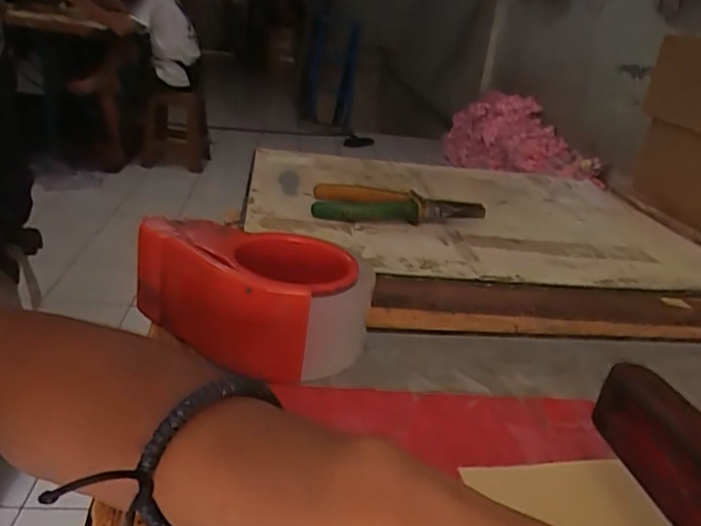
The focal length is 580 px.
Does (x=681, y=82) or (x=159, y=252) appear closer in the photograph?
(x=159, y=252)

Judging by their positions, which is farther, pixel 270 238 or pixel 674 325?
pixel 674 325

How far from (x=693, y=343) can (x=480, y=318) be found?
166 millimetres

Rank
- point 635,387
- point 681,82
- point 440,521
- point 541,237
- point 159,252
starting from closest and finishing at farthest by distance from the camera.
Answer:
1. point 440,521
2. point 635,387
3. point 159,252
4. point 541,237
5. point 681,82

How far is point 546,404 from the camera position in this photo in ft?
1.09

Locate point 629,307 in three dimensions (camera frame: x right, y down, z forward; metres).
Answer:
(0.235, 0.038, 0.489)

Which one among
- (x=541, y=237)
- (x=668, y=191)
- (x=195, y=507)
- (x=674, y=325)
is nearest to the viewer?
(x=195, y=507)

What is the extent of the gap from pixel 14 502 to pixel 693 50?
5.053 feet

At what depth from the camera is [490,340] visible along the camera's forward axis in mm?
401

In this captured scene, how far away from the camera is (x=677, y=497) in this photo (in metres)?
0.22

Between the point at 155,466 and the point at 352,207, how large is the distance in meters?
0.41

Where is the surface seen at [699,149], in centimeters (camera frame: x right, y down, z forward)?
(44.7, -14.5, 74.1)

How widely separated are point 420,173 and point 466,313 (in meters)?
0.40

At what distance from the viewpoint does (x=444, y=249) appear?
1.765 ft

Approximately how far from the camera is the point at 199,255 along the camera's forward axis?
1.064 ft

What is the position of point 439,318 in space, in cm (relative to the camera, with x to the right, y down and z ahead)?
(6.4, 4.0, 41.9)

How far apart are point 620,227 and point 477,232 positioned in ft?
0.66

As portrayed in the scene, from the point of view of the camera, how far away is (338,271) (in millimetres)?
341

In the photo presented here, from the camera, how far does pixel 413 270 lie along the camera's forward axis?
19.32 inches

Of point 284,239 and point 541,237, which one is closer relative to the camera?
point 284,239

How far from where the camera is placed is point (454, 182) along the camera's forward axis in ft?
2.64

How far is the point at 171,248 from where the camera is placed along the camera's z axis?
13.19 inches

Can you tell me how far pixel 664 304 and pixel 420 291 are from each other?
0.725 ft
